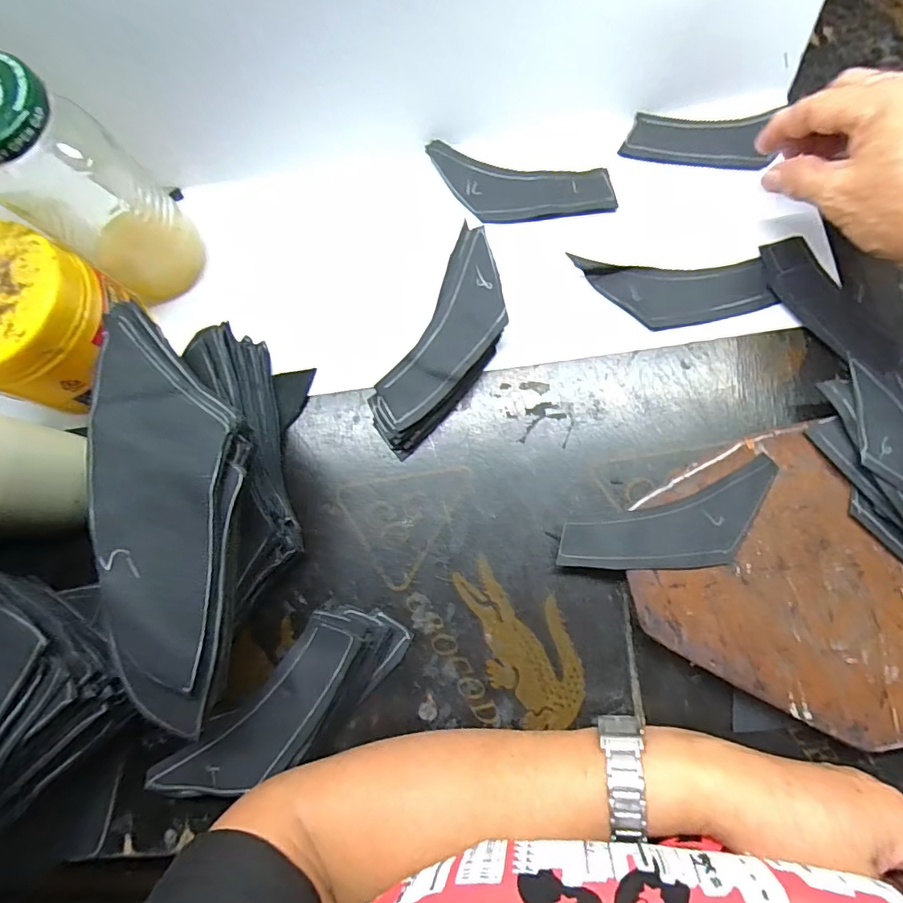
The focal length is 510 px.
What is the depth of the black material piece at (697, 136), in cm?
35.3
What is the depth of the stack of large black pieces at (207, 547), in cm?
29.0
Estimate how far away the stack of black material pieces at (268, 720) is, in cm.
30.2
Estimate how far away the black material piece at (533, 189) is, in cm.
36.1
